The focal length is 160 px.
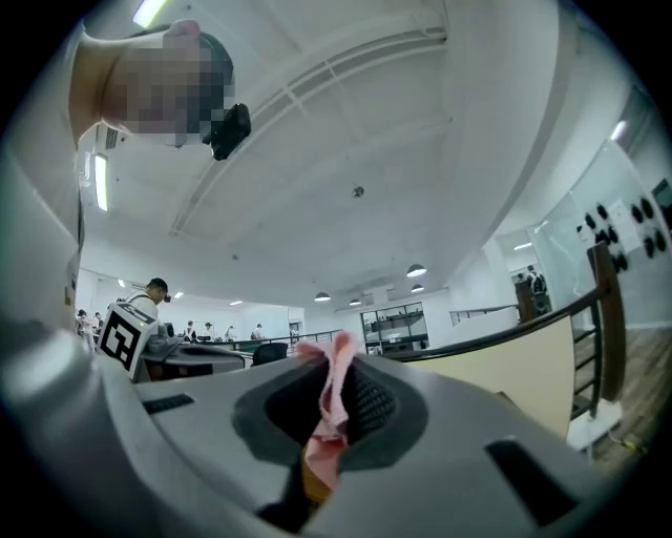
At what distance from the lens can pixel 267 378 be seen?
6.1 centimetres

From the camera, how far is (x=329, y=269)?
18.169 feet

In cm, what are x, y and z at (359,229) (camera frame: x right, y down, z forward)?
(56.0, -105.2, 392.2)

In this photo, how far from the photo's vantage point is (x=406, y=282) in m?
6.35

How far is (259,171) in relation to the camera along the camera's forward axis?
2192 millimetres

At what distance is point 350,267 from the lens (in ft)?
18.21

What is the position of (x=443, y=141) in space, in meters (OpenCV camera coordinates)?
(1.789, -2.191, 1.929)

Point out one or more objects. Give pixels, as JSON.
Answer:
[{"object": "cloth", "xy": [329, 405]}]

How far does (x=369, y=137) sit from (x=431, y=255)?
4.58 metres

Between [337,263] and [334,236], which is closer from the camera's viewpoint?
[334,236]

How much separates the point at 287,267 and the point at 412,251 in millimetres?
4295

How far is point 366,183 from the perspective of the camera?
2742 mm

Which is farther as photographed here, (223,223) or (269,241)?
(269,241)

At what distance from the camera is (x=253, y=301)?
13.846ft

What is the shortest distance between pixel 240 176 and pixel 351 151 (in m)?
1.83

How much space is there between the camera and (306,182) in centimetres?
257.5

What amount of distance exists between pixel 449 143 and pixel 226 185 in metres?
3.84
